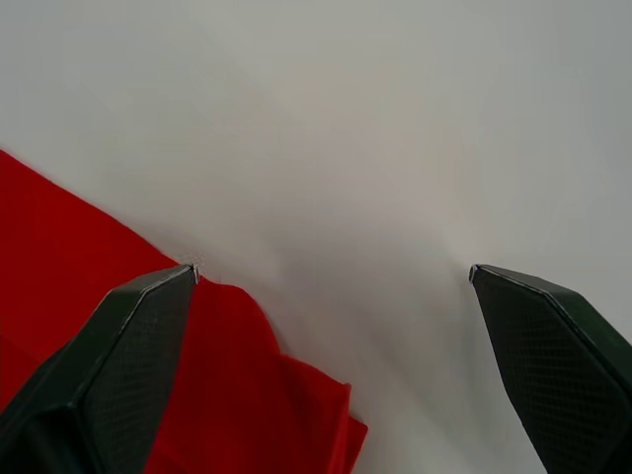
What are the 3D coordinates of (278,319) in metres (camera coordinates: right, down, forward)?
(-0.011, 0.028, 0.122)

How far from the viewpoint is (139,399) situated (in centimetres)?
6.7

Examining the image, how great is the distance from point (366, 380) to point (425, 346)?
20mm

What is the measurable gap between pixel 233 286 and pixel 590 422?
9.8 cm

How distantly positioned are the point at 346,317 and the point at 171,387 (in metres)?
0.055

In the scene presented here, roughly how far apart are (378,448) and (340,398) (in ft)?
0.058

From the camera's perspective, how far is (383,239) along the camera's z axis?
0.120 metres

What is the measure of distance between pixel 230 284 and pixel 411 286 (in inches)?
2.27

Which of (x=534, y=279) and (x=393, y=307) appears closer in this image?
(x=534, y=279)

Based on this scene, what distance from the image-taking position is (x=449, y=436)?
0.107 m

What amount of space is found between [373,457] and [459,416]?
27 mm

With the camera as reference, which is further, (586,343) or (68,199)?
(68,199)

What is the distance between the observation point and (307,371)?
11.7 cm

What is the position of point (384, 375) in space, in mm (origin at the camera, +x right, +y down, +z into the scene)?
(20, 43, 114)

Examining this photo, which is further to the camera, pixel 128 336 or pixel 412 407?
pixel 412 407

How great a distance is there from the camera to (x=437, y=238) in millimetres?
116

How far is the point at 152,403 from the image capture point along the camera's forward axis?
0.072 metres

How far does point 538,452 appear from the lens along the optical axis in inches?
2.85

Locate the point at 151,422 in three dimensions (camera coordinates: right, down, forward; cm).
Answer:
(-3.0, 3.5, 7.1)

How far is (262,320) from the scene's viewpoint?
12.3 centimetres

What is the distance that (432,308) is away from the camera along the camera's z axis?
114mm
